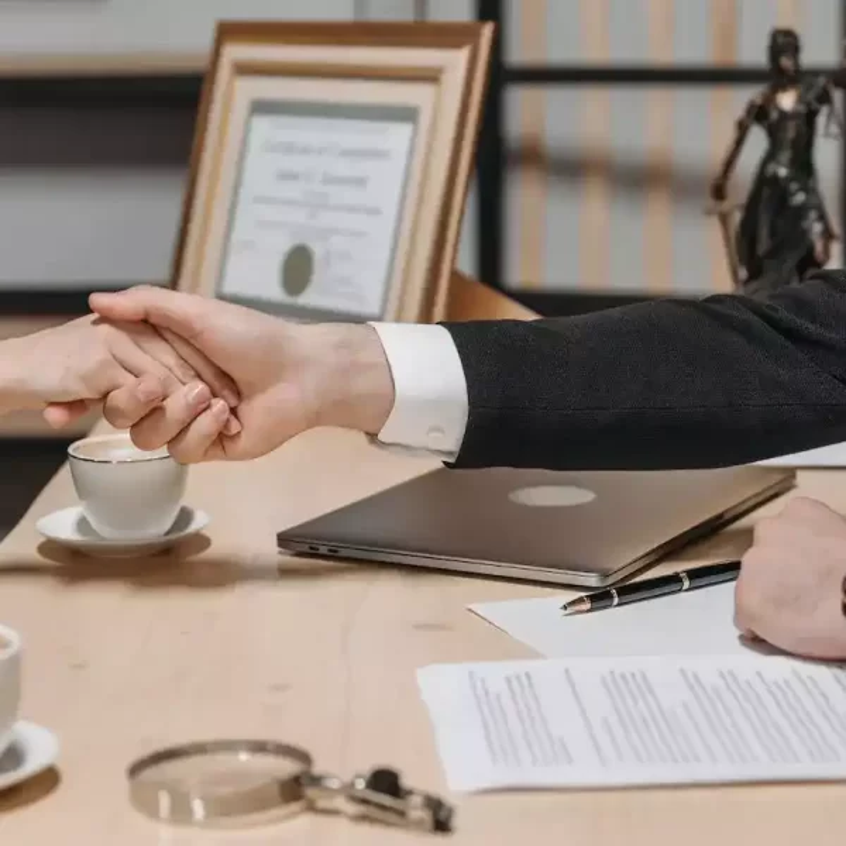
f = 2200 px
Input: What length does the silver laptop have?
A: 2.5 feet
B: 1.2 feet
C: 1.8 feet
Output: B
Input: Depth comparison between the magnifying glass and the silver laptop: which is farther?
A: the magnifying glass
B: the silver laptop
Output: B
Input: Give me a length estimate for the white saucer @ 116,549.
A: 0.2 feet
B: 0.4 feet
Output: B
